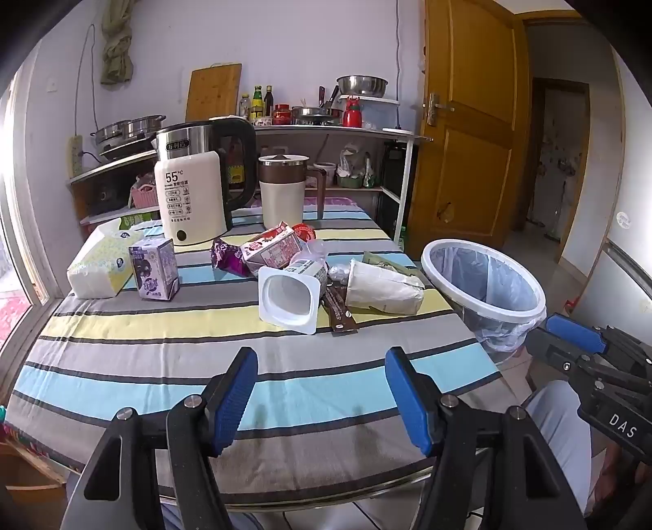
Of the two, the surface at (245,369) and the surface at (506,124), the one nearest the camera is the surface at (245,369).
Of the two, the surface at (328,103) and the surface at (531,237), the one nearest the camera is the surface at (328,103).
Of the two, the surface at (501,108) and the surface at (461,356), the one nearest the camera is the surface at (461,356).
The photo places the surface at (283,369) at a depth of 20.7 centimeters.
